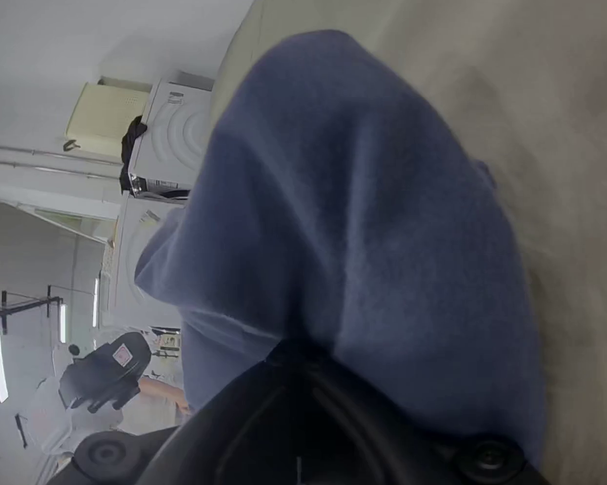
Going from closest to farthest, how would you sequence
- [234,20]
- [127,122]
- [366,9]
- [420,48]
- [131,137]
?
[420,48]
[366,9]
[234,20]
[131,137]
[127,122]

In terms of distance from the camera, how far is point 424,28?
0.247 ft

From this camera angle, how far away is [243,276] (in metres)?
0.09

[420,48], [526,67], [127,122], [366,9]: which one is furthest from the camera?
[127,122]

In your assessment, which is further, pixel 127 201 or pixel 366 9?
pixel 127 201

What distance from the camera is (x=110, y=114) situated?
121.4 cm

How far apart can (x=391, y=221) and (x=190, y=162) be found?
1.33m

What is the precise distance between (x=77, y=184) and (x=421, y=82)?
2.40 m

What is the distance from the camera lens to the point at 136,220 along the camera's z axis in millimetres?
1083

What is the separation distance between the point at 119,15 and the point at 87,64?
503 mm

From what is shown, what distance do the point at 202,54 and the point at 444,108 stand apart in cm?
152.9

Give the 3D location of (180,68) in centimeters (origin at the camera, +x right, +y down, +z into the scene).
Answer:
(-69.2, -95.6, 124.0)

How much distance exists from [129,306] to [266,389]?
1232 millimetres

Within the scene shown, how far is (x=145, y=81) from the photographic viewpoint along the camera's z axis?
131.6 cm

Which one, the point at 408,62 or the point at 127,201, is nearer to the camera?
the point at 408,62

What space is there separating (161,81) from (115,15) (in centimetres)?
45.1

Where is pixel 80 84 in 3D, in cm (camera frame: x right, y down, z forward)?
(-147.3, -100.3, 121.7)

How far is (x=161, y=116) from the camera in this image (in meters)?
1.17

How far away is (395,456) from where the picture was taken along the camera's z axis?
49 millimetres

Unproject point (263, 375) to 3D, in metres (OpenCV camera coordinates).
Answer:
(-0.012, 0.042, 0.080)

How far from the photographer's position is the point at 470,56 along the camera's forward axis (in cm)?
6.0

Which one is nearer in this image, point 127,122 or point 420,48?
point 420,48

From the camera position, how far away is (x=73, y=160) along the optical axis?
5.275ft
